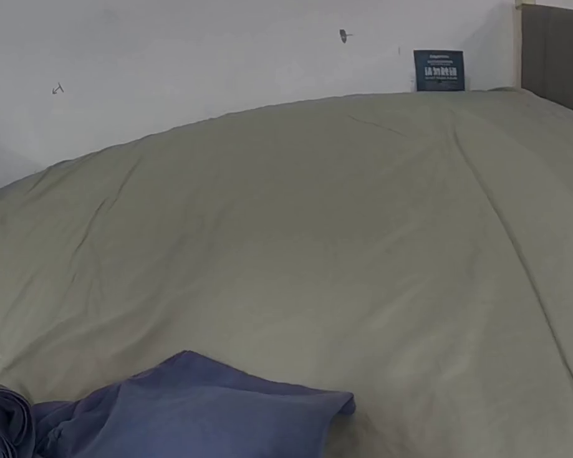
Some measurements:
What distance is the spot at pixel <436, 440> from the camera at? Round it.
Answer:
8 inches.
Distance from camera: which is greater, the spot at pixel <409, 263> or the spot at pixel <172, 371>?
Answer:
The spot at pixel <409, 263>.
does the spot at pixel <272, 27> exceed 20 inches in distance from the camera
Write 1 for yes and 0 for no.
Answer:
1
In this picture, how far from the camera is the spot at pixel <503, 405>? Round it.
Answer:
8 inches.
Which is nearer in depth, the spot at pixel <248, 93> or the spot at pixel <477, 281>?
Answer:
The spot at pixel <477, 281>.
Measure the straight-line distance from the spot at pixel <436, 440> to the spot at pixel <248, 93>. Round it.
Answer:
44 inches.
